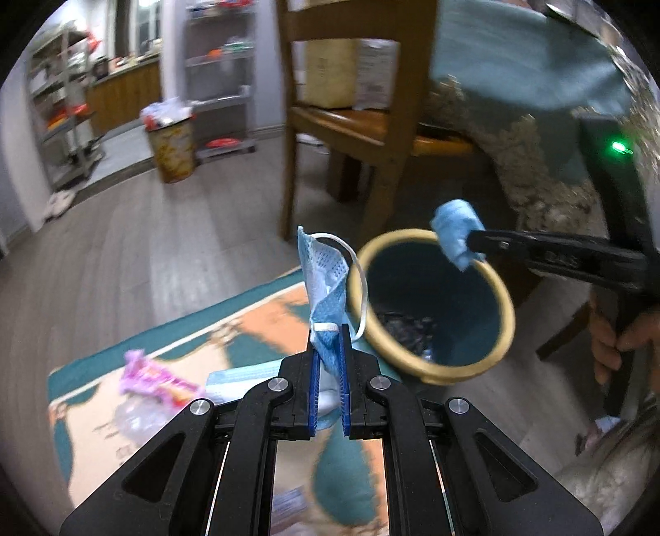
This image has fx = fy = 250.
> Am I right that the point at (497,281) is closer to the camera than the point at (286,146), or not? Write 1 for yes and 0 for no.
1
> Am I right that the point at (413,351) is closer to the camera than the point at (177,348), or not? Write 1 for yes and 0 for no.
0
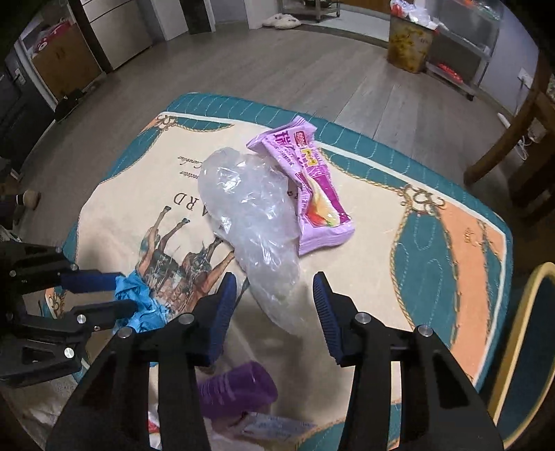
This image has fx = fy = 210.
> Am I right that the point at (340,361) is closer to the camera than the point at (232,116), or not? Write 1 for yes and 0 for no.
1
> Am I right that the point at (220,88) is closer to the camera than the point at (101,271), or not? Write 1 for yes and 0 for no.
0
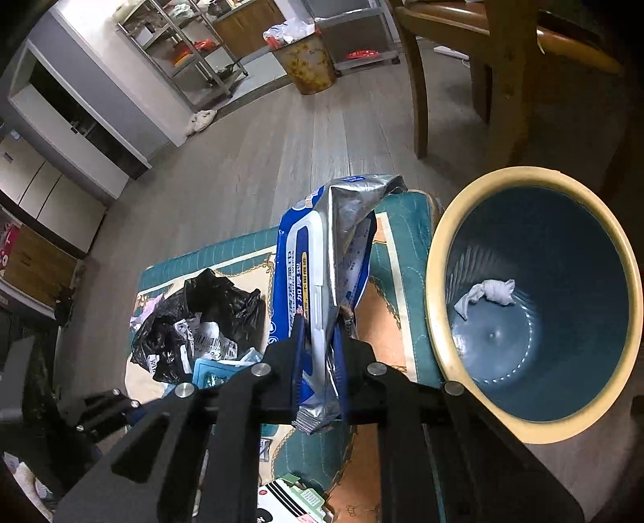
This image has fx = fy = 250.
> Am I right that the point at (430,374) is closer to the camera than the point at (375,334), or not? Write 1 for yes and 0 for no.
1
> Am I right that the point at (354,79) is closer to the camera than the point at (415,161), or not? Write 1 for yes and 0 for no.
0
